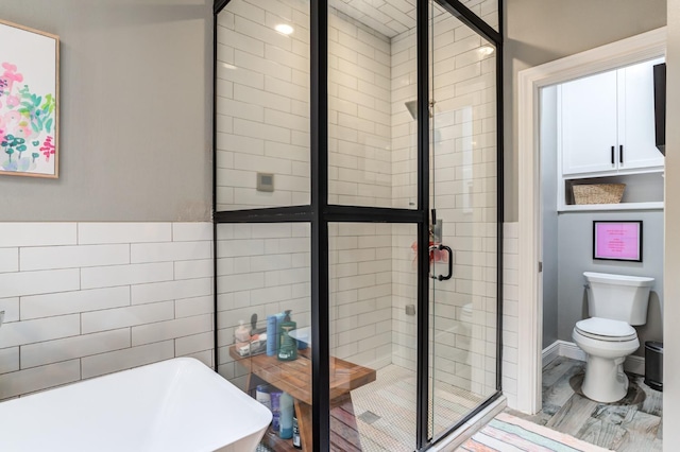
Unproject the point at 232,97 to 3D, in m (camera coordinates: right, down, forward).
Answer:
(-0.51, -0.61, 1.68)

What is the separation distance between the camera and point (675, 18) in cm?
49

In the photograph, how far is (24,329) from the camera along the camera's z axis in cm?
128

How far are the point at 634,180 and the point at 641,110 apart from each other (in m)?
0.57

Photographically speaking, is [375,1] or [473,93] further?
[473,93]

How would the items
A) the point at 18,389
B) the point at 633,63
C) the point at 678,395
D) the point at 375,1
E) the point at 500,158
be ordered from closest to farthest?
the point at 678,395 < the point at 18,389 < the point at 375,1 < the point at 633,63 < the point at 500,158

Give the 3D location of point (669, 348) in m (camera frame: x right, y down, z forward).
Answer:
(0.45, 0.17, 0.49)

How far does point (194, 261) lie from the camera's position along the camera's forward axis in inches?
66.4

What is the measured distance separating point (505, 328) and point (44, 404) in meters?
2.32

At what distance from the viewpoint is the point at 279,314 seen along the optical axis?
1486 mm

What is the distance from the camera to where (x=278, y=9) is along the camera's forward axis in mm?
1435

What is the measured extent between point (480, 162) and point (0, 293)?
2.36m

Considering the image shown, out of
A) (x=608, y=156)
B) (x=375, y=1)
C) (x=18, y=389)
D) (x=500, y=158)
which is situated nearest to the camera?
(x=18, y=389)

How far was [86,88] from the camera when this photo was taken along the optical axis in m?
1.40

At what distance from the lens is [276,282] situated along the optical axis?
1511 mm

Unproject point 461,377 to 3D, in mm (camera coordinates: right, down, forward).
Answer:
(721, 898, 2123)

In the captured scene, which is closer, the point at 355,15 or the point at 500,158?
the point at 355,15

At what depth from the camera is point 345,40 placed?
143 centimetres

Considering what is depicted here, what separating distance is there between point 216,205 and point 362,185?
2.49ft

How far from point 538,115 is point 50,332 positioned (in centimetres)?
267

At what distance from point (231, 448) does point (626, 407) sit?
2.63m

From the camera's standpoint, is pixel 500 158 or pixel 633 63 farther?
pixel 500 158

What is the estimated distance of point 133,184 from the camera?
4.99 ft
